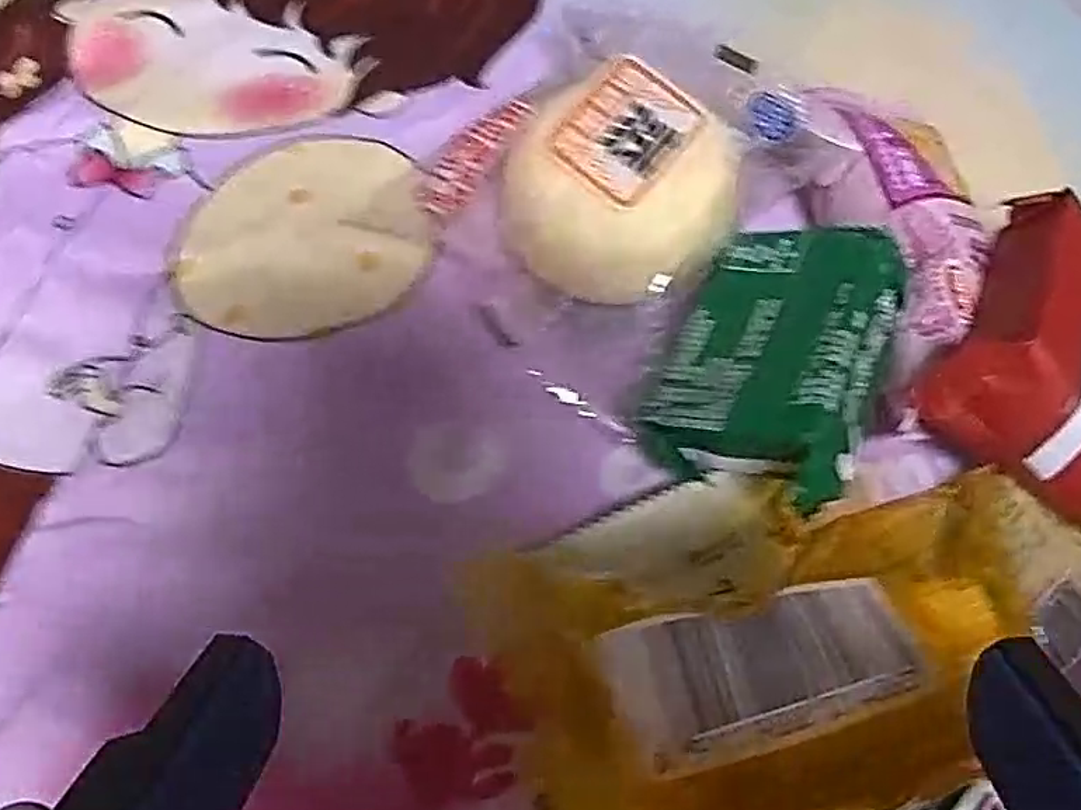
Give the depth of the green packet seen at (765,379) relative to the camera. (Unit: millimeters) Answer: Roughly 179 millimeters from the viewpoint.
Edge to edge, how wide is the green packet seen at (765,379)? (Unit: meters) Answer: I'd say 0.045 meters.
